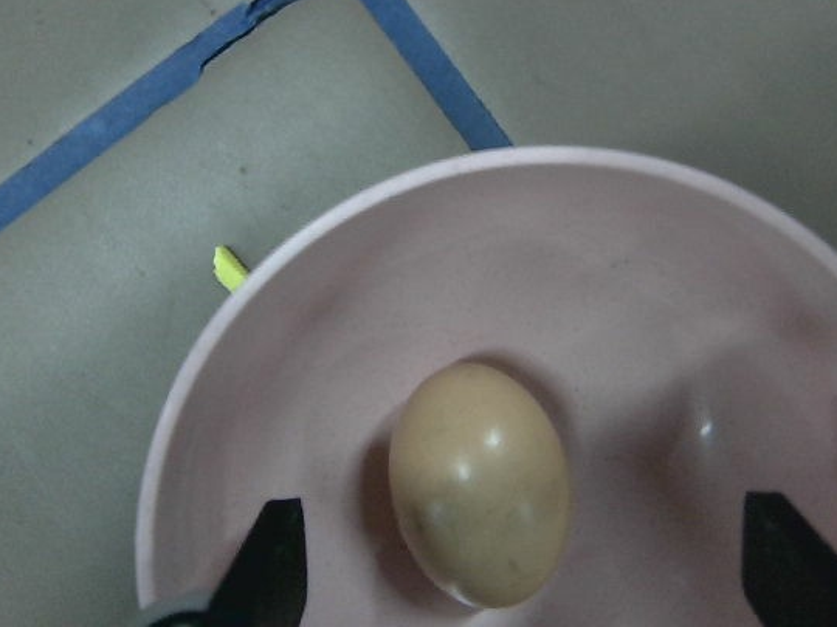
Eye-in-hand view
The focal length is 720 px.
Question: How far do I need to slide sideways to line up with the pink bowl at 661,270? (Unit: cm)
Answer: 3 right

Question: Robot self-check: advance 9 cm in gripper direction; still short of the tiny yellow scrap at 233,267?
Answer: No

Question: Check the wrist cam and decide if the hand goes up or down to aim at the pink bowl at 661,270.
Answer: up

Question: What distance is the egg at 478,502 from the robot's fingertips? (Unit: cm) Number only.
Answer: 1

Question: Homework: in the wrist camera image, how far above or below the gripper axis is the tiny yellow scrap at 233,267? (Unit: cm)
Answer: 5 up

